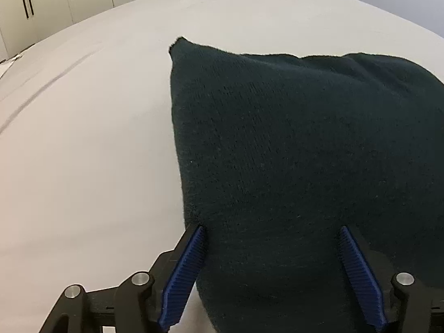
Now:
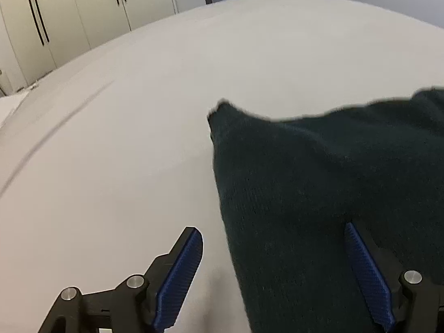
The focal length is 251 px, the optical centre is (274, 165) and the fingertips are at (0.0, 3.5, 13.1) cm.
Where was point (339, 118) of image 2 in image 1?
[276, 60]
